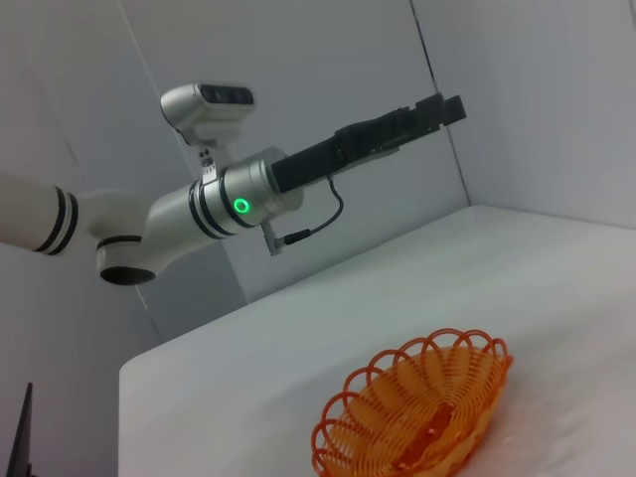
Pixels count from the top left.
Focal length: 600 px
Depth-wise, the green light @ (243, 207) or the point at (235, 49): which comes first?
The green light @ (243, 207).
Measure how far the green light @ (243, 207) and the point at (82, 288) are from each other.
79.5cm.
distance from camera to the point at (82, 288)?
118.3cm.
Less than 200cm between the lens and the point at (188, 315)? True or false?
True.
